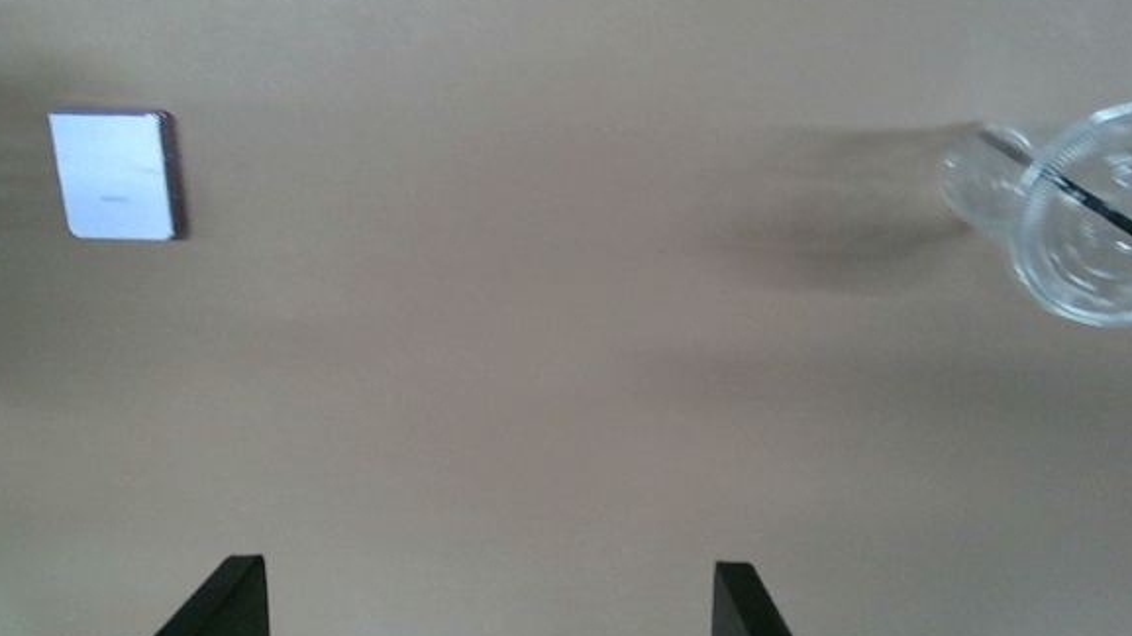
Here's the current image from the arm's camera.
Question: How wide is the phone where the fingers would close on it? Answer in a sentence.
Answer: A grasp on the phone requires a jaw opening of about 8.2 cm.

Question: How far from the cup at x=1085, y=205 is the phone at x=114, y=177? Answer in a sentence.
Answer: The 3D distance between the phone and the cup comes to 55.6 cm.

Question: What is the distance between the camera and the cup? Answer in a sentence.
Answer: Looking through the camera, the cup is about 33.0 cm away.

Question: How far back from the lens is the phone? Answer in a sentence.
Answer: The camera sees the phone at a depth of 50.4 cm.

